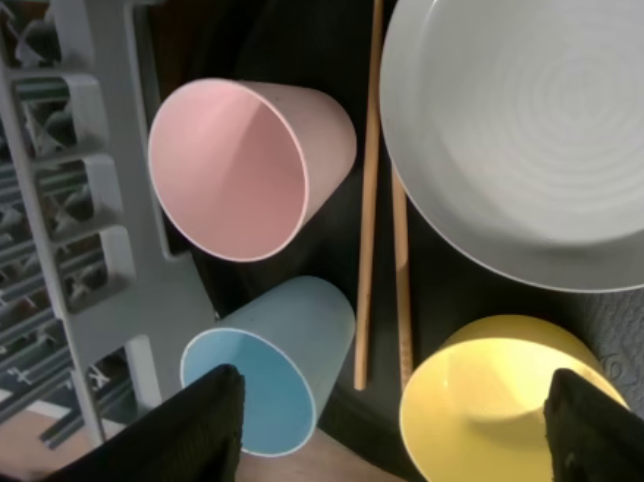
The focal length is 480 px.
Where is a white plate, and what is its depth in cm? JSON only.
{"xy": [616, 87], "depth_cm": 21.6}
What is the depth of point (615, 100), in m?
0.218
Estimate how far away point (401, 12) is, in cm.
21.8
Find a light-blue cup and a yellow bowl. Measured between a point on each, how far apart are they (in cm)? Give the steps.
Light-blue cup: at (283, 337), depth ≈ 22.9 cm
Yellow bowl: at (473, 422), depth ≈ 29.4 cm
Difference across the image ≈ 12.4 cm
Depth difference = 29.4 - 22.9 = 6.5 cm
Total distance = √(difference across the image² + depth difference²) = √(12.4² + 6.5²) = 14.0 cm
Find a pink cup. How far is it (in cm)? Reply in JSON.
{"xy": [251, 139], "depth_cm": 25.8}
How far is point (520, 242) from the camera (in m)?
0.253
